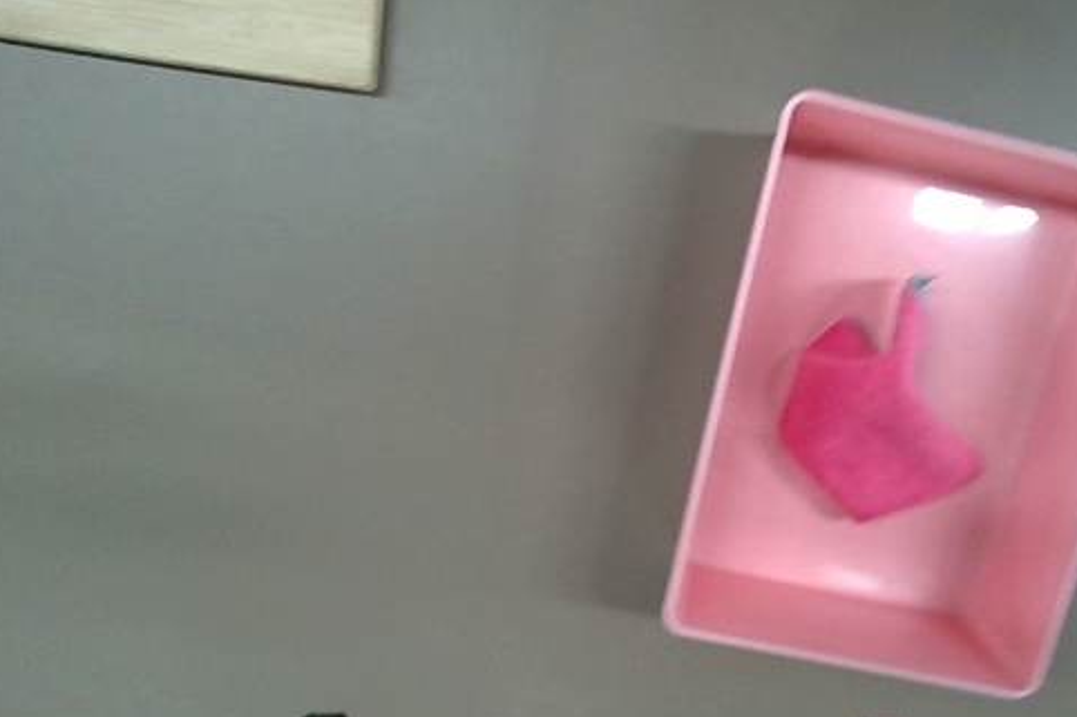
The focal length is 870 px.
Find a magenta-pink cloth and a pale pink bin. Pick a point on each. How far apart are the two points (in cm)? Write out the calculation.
Magenta-pink cloth: pixel (859, 427), depth ~ 53.3 cm
Pale pink bin: pixel (1053, 249), depth ~ 58.0 cm
Offset across the image ~ 18.6 cm
Depth offset = 58.0 - 53.3 = 4.7 cm
Total distance = sqrt(offset across the image**2 + depth offset**2) = sqrt(18.6**2 + 4.7**2) = 19.2 cm
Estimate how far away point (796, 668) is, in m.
0.638
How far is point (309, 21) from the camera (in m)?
0.532
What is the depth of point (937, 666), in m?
0.546
